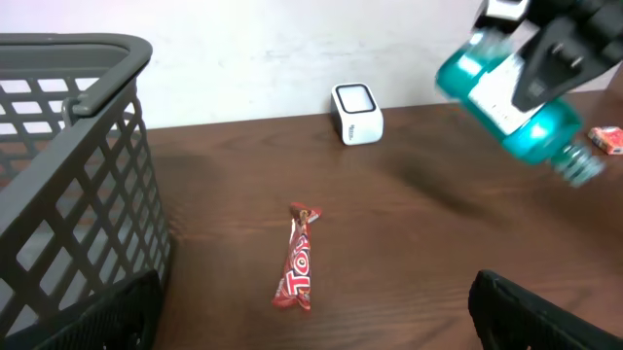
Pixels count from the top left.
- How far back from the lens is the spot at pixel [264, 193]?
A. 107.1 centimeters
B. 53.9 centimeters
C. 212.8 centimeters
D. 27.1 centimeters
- B
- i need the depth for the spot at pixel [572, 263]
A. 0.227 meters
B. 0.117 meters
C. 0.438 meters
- C
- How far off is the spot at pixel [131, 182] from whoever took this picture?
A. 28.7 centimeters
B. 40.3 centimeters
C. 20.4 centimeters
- A
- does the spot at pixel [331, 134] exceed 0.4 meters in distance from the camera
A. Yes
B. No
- A
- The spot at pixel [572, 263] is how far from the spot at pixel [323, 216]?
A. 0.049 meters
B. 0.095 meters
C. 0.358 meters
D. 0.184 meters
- C
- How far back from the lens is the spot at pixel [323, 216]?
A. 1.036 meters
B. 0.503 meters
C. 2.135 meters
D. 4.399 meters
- B
